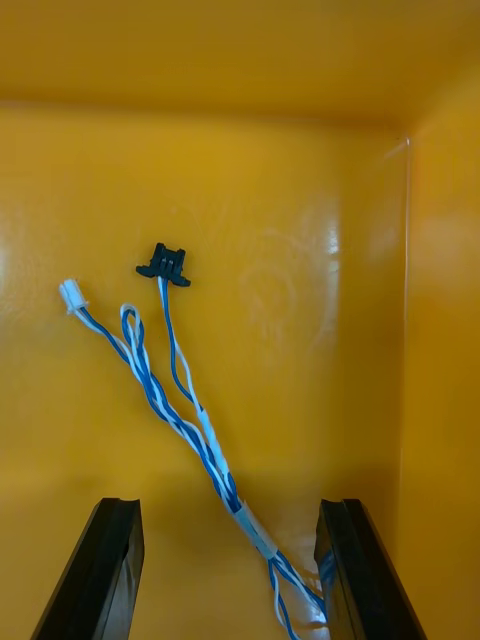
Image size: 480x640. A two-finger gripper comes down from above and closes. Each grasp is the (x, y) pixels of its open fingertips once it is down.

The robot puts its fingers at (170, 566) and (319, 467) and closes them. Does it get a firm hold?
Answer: Yes

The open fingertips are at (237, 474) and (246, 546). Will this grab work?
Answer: No

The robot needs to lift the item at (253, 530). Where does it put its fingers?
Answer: [[159, 509], [283, 440]]

